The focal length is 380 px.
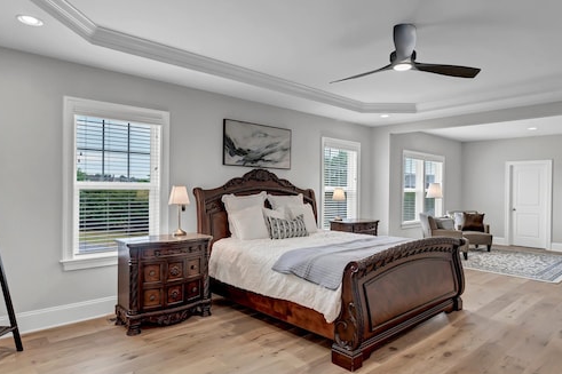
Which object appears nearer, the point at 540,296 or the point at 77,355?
the point at 77,355

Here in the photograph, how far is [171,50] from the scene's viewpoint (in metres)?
3.54

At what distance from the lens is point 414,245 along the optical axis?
11.3 feet

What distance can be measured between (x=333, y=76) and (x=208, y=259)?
2463 mm

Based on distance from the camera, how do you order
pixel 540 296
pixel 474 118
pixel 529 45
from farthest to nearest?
pixel 474 118 > pixel 540 296 > pixel 529 45

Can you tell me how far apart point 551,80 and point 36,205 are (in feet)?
18.4

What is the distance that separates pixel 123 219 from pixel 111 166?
0.56 metres

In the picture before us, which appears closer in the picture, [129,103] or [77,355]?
[77,355]

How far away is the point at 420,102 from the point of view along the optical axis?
18.4 ft

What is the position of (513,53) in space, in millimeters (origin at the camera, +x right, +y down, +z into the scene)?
(2186, -1260, 3571)

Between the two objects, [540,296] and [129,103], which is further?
[540,296]

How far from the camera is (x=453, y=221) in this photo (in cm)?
756

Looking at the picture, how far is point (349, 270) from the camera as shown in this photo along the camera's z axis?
2.76m

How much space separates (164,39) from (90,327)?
8.88 ft

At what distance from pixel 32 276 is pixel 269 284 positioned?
2.13 metres

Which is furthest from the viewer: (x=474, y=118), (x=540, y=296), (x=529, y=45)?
(x=474, y=118)

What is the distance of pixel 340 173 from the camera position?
6.40 m

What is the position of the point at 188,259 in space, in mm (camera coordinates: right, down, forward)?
(-905, 703, 3659)

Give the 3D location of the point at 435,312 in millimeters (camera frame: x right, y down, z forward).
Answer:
(1516, 1237, 3706)

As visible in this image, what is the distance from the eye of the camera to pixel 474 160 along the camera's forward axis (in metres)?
9.45

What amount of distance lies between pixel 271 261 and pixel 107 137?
2.11 metres

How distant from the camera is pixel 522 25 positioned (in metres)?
2.97

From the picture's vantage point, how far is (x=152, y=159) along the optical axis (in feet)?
13.7
